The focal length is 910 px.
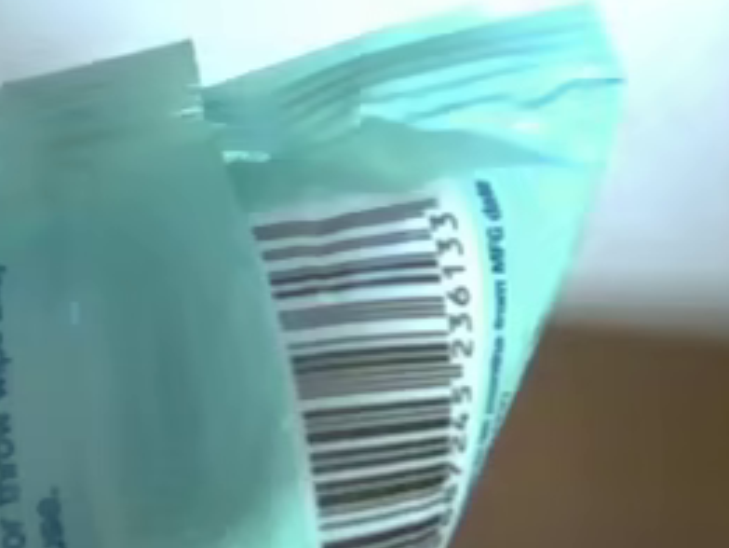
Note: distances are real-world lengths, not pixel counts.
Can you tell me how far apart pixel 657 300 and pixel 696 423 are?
0.296ft

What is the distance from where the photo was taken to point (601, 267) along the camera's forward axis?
2.068 feet

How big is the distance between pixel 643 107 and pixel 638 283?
0.166 metres

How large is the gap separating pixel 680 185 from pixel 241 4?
0.902 feet

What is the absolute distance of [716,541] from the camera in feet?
1.836

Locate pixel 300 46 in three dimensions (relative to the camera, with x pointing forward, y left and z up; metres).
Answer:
(0.472, 0.035, 0.114)

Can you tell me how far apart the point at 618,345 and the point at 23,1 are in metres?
0.422

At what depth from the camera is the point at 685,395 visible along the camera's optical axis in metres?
0.614

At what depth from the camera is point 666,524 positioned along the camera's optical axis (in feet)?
1.843

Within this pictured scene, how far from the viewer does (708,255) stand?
2.046 feet

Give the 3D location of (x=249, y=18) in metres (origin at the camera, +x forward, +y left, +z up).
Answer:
(0.457, 0.058, 0.126)

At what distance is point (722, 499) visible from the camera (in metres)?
0.575

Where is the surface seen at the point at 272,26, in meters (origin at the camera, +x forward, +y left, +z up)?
(0.461, 0.048, 0.122)

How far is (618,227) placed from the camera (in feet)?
1.960

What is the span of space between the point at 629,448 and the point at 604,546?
67mm

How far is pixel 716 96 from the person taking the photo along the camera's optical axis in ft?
1.675

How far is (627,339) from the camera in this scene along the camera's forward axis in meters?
0.633
